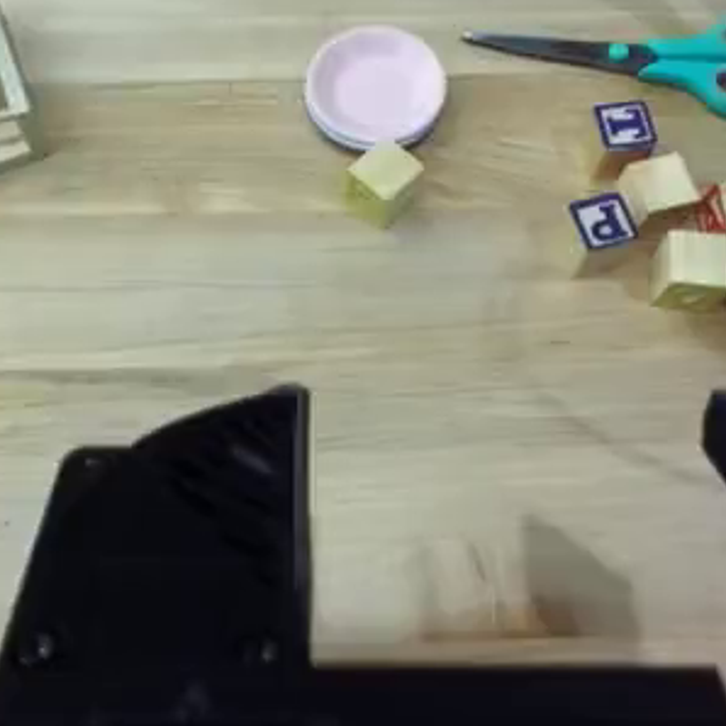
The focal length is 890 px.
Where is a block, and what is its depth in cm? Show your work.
Position in the image: (383, 174)
Endpoints: (363, 217), (398, 147)
Size in the image = sqrt((398 - 363)^2 + (217 - 147)^2) = 78 px
Actual size: about 4.2 cm
Distance from the camera = focal length * actual size / size in the image = 890 * 4.2 / 78 = 47.9 cm
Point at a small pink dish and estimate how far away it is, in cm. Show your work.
Position in the image: (373, 74)
Endpoints: (305, 86), (444, 86)
Size in the image = 444 - 305 = 139 px
Actual size: about 8.1 cm
Distance from the camera = focal length * actual size / size in the image = 890 * 8.1 / 139 = 51.9 cm
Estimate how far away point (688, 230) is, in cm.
47.2
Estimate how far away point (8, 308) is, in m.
0.480
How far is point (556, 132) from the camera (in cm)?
51.8
